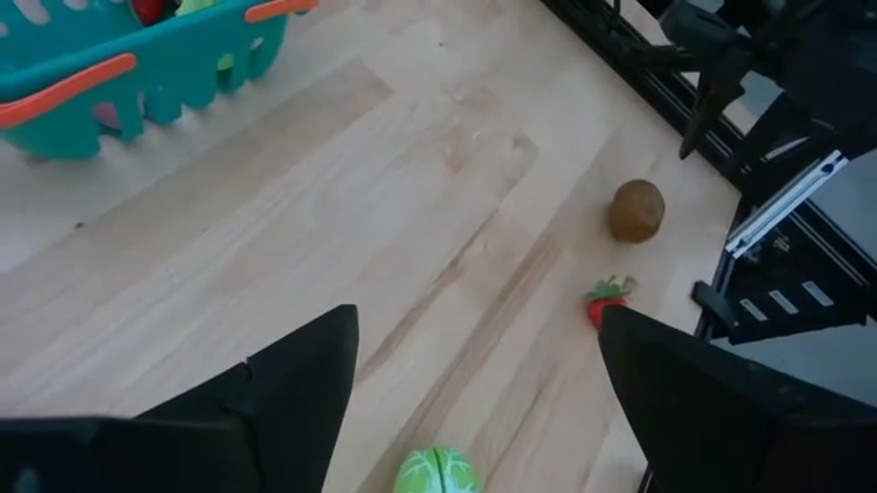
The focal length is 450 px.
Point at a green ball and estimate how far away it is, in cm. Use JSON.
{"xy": [436, 471], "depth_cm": 25.9}
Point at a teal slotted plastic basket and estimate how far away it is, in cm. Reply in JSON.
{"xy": [84, 60], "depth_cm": 20.6}
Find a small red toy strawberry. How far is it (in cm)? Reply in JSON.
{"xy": [607, 295], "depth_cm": 39.2}
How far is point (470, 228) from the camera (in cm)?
38.3
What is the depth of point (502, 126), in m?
0.446
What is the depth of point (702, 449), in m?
0.071
